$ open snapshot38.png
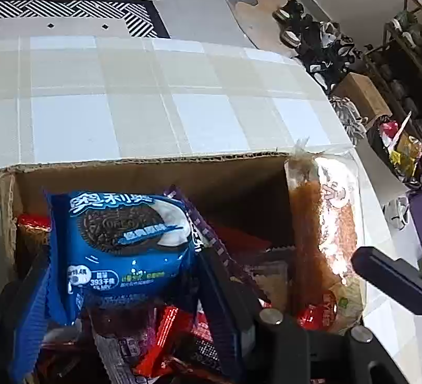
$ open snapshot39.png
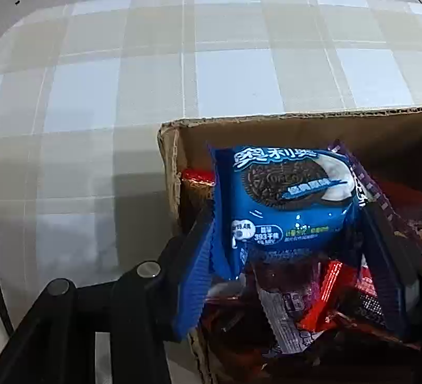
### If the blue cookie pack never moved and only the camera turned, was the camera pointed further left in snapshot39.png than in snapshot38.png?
yes

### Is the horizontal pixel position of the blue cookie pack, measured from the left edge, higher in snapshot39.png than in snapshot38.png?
yes

